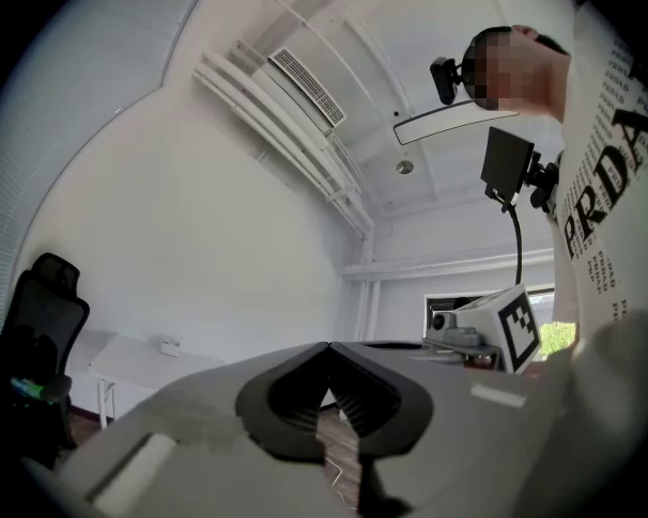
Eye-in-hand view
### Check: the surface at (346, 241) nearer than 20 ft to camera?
Yes

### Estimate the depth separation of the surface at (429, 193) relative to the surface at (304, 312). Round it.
The surface at (429, 193) is 1 ft farther back.

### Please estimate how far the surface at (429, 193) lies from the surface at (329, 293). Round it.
Approximately 7 ft.

